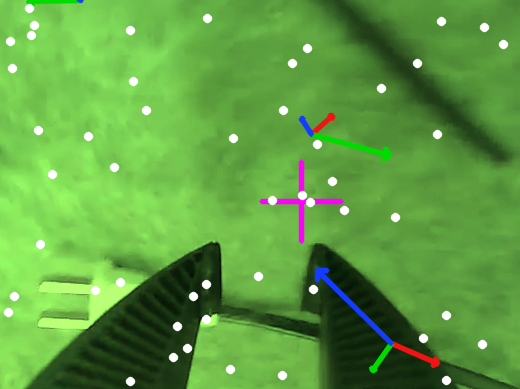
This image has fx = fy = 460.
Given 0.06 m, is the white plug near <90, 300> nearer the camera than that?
No
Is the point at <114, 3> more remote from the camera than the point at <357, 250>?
No
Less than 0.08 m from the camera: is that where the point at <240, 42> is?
No
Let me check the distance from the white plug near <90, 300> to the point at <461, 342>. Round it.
Approximately 0.12 m
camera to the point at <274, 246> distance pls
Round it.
Approximately 0.14 m
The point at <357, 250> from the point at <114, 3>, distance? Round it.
Approximately 0.10 m
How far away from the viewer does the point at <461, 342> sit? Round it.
Approximately 0.15 m
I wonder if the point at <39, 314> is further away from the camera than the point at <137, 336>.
Yes
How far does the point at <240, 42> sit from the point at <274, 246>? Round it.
Approximately 0.06 m
